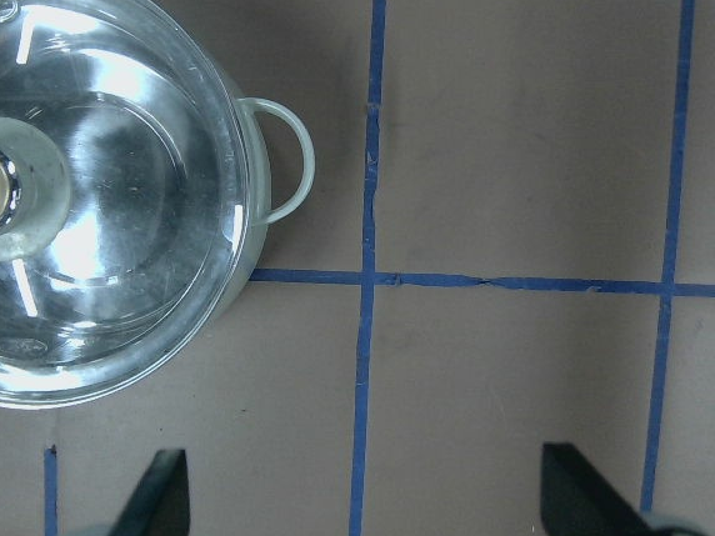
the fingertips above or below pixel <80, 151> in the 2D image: Below.
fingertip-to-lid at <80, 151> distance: 0.32 m.
